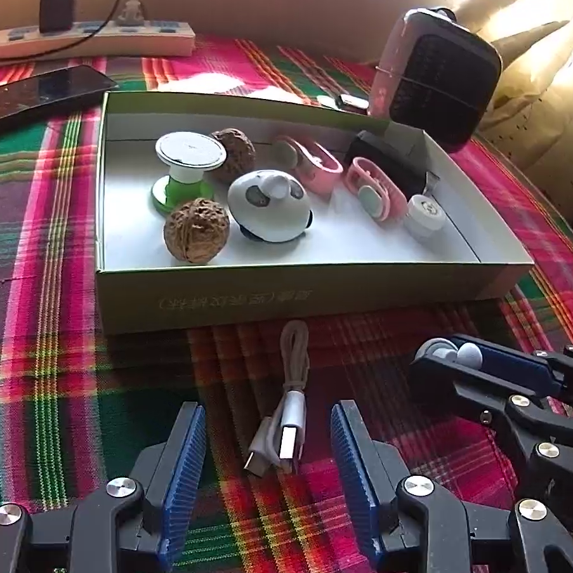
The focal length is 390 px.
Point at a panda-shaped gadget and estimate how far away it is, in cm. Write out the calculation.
Pixel: (271, 205)
Edge pixels: (253, 171), (288, 242)
Size in pixels = √((288 - 253)² + (242 - 171)²) = 79 px
Real size ≈ 4.0 cm
Depth = focal length × real size / size in pixels = 390 × 4.0 / 79 = 19.7 cm
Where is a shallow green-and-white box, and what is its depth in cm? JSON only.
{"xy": [299, 294], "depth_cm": 15.3}
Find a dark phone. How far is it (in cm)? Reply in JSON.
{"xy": [14, 103], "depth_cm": 20.7}
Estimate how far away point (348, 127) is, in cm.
25.7
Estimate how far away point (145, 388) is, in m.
0.14
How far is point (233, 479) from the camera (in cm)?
12.4
